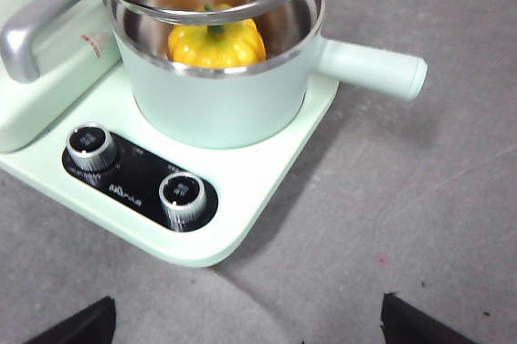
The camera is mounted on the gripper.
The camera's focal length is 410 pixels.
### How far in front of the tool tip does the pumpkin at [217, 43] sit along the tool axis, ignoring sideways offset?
0.248m

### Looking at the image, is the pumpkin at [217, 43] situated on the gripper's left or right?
left

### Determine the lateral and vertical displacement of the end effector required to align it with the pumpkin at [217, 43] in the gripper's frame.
0.024m left and 0.077m up

